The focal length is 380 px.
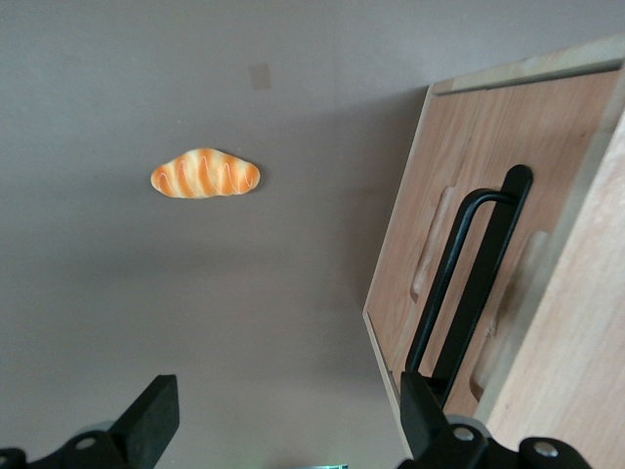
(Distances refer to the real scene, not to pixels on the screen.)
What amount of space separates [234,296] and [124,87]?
12.30 inches

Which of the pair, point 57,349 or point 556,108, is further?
point 57,349

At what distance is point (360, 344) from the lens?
0.597m

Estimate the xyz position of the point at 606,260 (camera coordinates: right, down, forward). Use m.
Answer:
(0.162, 0.011, 0.209)

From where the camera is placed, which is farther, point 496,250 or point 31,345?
point 31,345

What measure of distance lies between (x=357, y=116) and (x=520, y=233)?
0.297 m

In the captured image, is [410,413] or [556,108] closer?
[410,413]

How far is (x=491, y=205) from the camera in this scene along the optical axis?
0.299 m

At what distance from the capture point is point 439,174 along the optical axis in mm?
400

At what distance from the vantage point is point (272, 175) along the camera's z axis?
511mm

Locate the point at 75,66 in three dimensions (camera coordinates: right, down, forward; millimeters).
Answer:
(-293, -212, 460)

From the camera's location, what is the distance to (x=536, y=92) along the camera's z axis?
0.268 meters

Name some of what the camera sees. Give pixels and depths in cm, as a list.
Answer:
- croissant [206,173]: 47.0 cm
- black elongated handle [474,283]: 29.4 cm

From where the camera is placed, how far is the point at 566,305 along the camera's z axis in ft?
0.711

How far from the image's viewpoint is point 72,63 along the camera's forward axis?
45.9 cm

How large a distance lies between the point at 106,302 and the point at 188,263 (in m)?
0.139

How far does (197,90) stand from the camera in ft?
1.556

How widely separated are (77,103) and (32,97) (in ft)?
0.174
